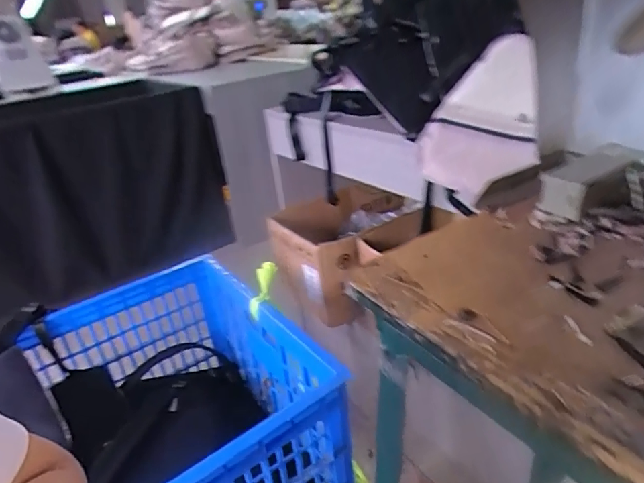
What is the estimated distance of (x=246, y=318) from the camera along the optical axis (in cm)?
123.0

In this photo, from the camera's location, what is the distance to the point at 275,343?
99.4cm

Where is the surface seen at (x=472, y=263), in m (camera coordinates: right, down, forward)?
(0.132, 0.019, 0.401)

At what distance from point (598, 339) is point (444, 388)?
83.9cm

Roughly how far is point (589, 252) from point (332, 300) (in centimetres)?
88.4

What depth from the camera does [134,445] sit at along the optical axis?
1.007 m

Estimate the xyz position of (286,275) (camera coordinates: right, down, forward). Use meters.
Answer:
(-0.104, 0.098, 1.323)

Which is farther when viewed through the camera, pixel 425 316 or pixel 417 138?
pixel 417 138

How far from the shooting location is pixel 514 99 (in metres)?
0.781

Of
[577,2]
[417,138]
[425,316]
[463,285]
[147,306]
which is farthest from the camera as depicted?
[147,306]

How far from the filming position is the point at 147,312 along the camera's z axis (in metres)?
1.214

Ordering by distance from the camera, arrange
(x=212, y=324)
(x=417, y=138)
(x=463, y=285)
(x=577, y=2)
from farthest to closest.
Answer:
(x=212, y=324)
(x=417, y=138)
(x=577, y=2)
(x=463, y=285)

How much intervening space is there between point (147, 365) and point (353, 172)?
0.762 metres

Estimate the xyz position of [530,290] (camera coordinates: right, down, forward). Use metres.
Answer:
(0.160, 0.038, 0.350)

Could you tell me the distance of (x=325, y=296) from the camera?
1247 millimetres

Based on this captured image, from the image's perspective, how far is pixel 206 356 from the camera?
4.432 ft

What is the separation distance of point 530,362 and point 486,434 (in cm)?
92.2

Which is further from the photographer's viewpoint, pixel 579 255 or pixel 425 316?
pixel 579 255

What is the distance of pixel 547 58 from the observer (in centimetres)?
49.9

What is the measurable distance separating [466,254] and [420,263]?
43 millimetres

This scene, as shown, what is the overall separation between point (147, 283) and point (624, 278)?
110.0cm

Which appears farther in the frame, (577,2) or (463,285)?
(577,2)

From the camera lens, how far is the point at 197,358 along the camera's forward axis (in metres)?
1.338
